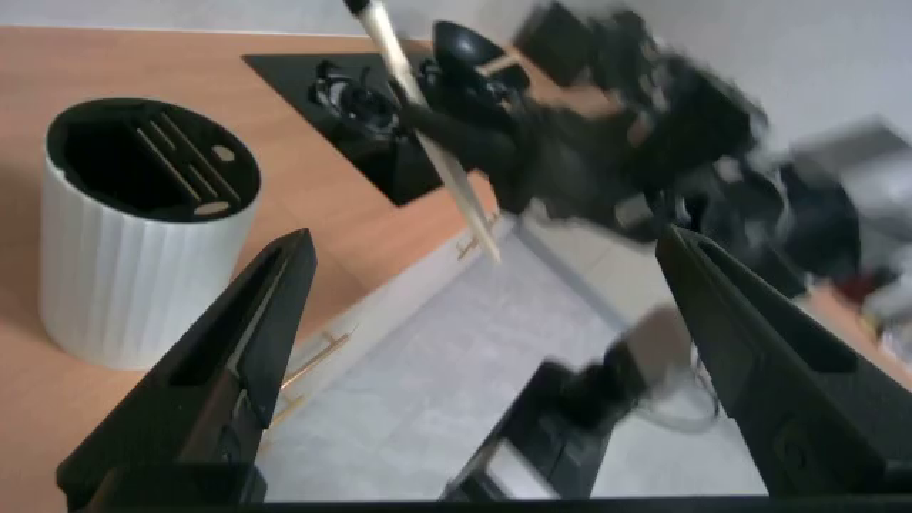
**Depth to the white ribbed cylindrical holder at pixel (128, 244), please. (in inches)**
12.0 inches

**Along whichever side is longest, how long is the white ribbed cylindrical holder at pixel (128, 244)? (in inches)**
9.1 inches

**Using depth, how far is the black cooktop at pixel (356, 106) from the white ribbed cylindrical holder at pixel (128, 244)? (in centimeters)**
70.9 centimeters

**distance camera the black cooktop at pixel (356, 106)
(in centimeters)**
94.3 centimeters

